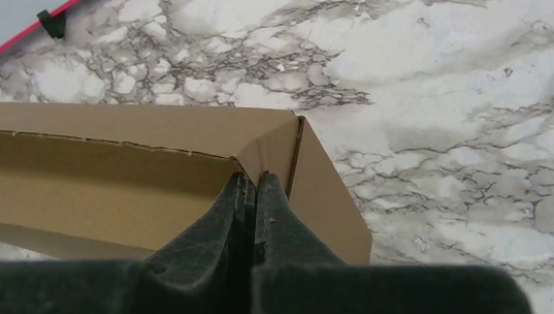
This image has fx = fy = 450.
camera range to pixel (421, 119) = 34 centimeters
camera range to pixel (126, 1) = 51 centimeters
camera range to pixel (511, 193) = 31 centimeters
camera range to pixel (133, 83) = 46 centimeters
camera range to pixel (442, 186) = 32 centimeters
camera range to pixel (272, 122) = 16 centimeters
